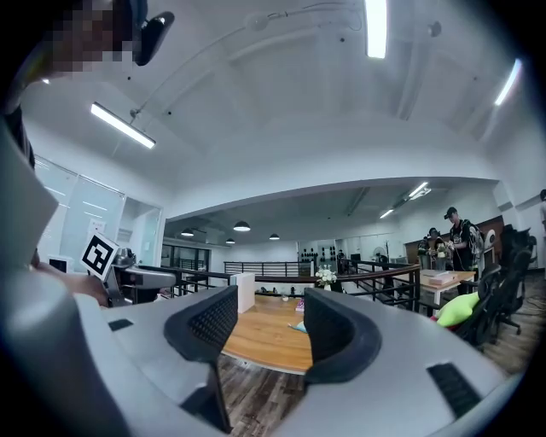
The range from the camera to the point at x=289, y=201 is 4.68 metres.
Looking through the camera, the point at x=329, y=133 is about 1.77 metres away.
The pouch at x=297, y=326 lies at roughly 0.71 metres from the camera.
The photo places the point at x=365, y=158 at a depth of 1.48 metres.
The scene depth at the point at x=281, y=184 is 1.78 metres.
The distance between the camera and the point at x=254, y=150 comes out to 2.15 metres.
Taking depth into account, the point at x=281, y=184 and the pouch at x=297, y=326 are 1.63 metres apart.
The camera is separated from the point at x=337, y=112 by 1.74 metres.
